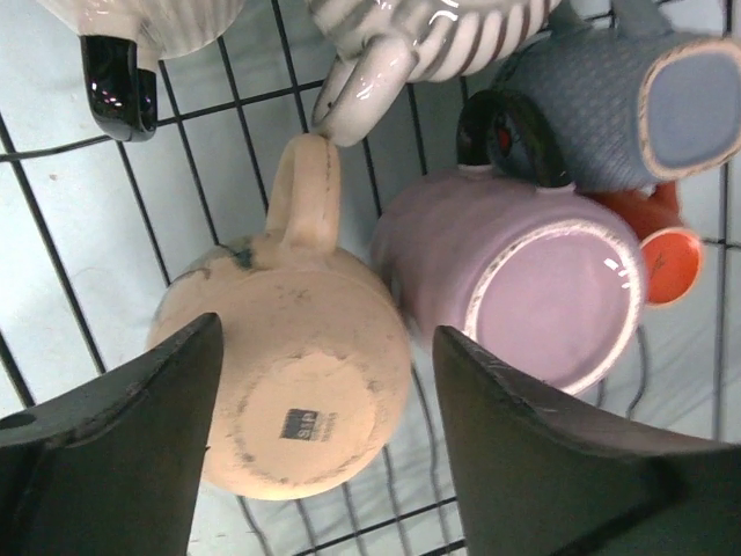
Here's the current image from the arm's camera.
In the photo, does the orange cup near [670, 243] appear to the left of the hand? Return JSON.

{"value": false}

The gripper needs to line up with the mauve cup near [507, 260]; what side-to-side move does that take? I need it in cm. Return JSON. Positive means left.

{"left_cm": -6.0}

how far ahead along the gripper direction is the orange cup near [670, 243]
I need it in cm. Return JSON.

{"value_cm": 6.6}

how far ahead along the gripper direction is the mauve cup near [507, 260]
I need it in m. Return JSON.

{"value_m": 0.029}

